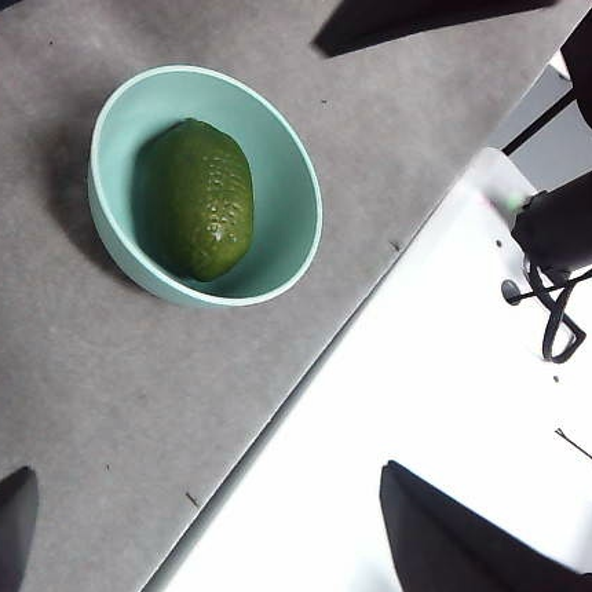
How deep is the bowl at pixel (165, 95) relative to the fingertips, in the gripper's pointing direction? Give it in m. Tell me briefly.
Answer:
Approximately 0.228 meters.
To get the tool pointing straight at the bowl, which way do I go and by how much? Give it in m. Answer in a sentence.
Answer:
It needs 0.024 meters to the left and 0.072 meters up.
